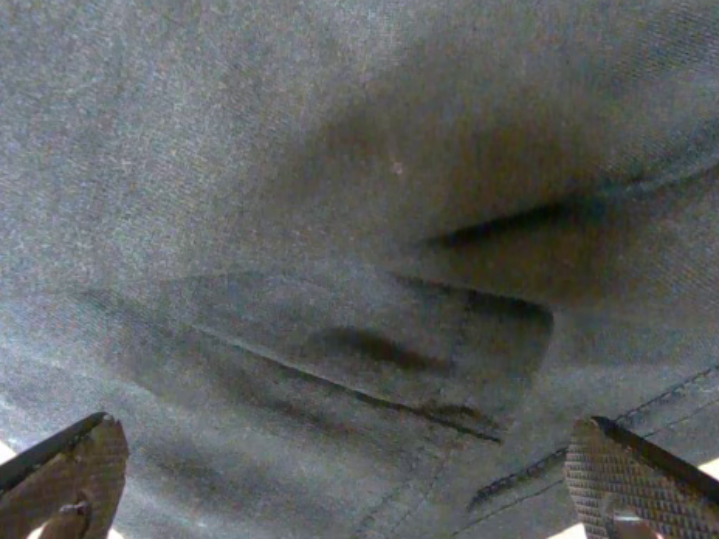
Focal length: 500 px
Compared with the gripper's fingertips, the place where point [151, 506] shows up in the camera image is lower.
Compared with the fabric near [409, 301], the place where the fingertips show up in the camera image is lower.
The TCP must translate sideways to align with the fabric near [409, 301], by 1.4 cm right.
